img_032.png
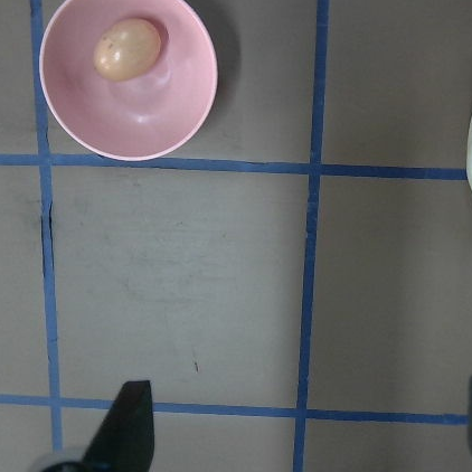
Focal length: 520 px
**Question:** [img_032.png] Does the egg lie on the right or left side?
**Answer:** Left.

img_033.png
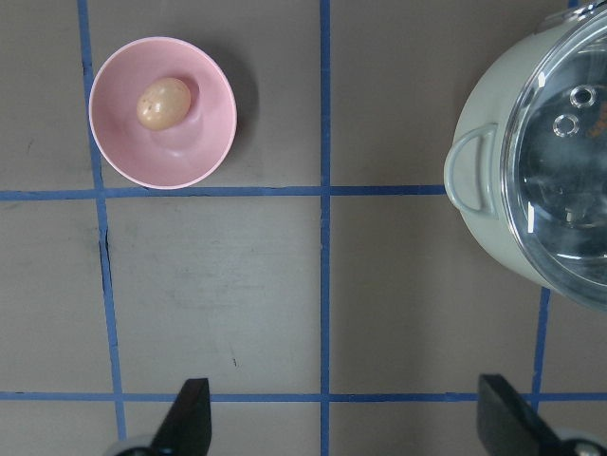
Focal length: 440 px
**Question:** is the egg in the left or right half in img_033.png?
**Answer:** Left.

